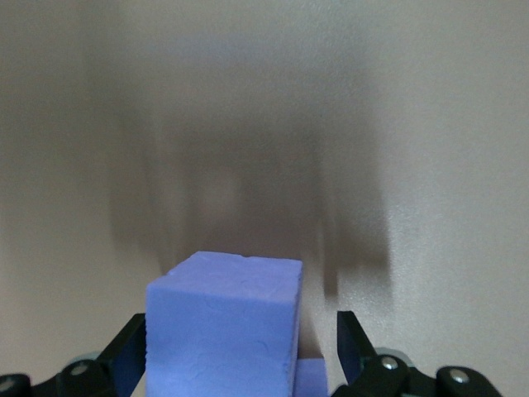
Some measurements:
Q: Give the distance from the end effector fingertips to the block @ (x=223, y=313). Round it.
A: approx 5 centimetres
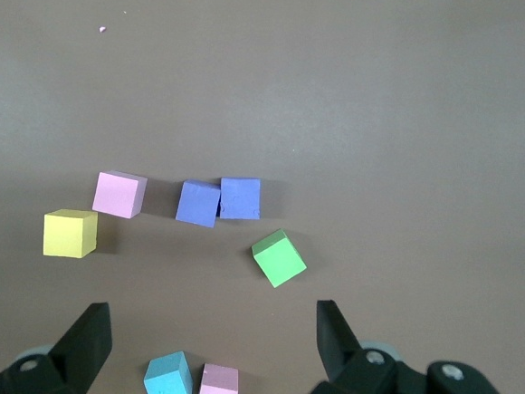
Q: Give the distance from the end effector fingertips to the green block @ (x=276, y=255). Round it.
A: approx 38 centimetres
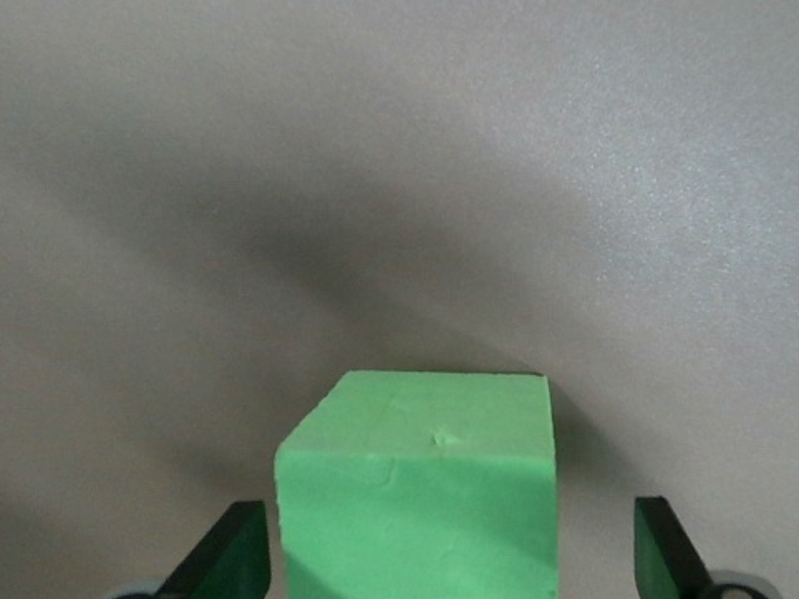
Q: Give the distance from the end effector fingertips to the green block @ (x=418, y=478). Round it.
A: approx 4 centimetres
